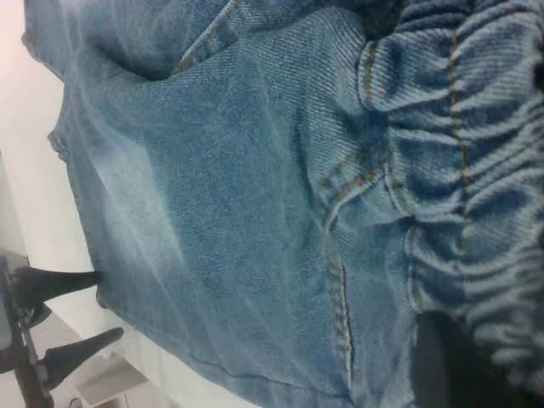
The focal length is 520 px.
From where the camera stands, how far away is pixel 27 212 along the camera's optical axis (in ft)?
2.54

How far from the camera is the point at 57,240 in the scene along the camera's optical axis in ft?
2.13

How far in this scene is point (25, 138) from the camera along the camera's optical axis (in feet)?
2.18

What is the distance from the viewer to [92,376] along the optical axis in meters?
3.16

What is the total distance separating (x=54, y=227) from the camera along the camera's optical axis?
2.106ft

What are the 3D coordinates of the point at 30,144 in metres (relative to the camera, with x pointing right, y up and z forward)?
(-0.294, 0.080, 0.648)

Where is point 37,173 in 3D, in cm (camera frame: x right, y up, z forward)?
(-28.5, 4.3, 64.9)

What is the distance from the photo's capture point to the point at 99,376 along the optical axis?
10.329ft

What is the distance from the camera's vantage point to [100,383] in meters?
3.09

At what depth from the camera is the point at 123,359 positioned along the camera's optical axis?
0.53m

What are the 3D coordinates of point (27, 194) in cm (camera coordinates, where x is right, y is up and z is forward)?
(-34.0, 2.0, 74.0)

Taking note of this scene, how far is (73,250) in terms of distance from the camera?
1.935ft
